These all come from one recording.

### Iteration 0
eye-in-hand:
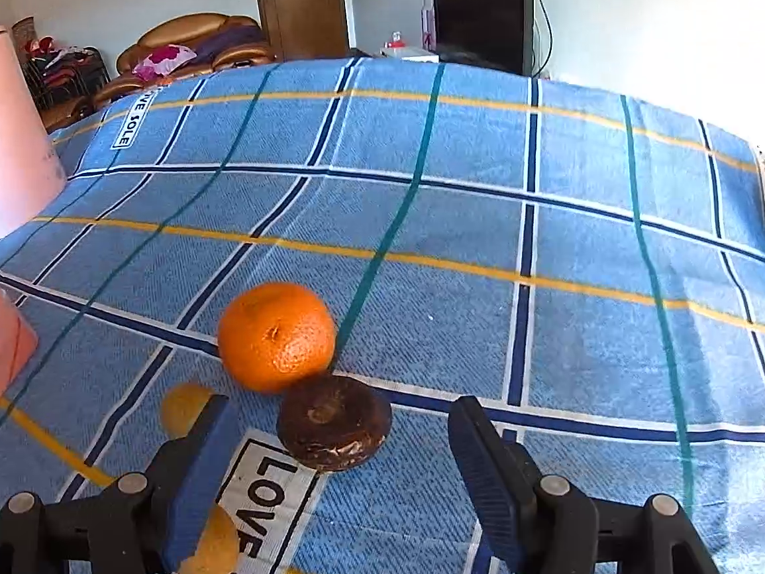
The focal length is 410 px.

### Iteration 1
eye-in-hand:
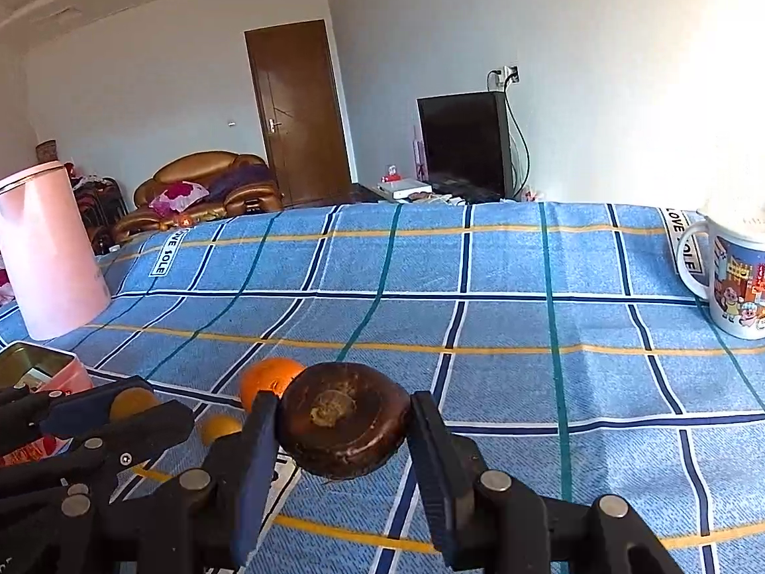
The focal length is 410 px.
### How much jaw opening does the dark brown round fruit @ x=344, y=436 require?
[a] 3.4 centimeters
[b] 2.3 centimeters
[a] 3.4 centimeters

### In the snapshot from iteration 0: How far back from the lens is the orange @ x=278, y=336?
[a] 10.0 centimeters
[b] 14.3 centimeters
[b] 14.3 centimeters

